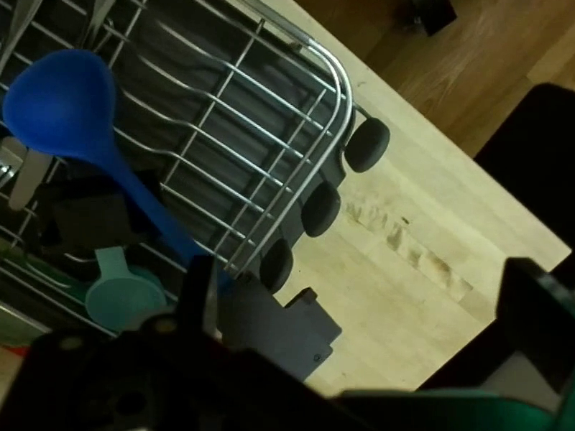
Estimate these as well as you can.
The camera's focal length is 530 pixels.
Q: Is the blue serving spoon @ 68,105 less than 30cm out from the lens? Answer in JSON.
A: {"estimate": false}
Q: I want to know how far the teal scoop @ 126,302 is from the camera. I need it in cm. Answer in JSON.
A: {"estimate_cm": 46.7}
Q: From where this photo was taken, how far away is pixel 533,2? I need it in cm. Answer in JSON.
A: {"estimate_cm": 130.9}
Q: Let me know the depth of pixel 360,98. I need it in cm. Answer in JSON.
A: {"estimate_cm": 49.9}
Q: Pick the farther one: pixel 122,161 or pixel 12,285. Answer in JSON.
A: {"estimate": "pixel 12,285"}
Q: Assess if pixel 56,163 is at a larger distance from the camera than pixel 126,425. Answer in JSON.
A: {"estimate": true}
